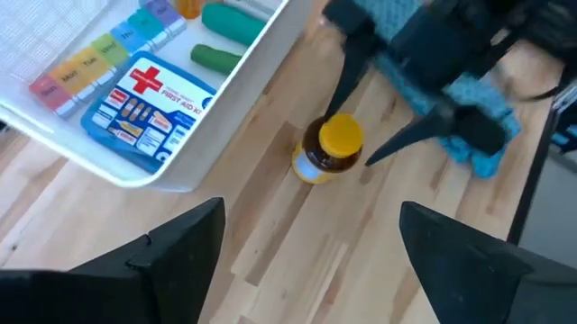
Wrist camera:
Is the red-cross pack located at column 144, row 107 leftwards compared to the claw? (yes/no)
yes
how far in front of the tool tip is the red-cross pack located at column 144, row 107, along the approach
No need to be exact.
around 28 centimeters
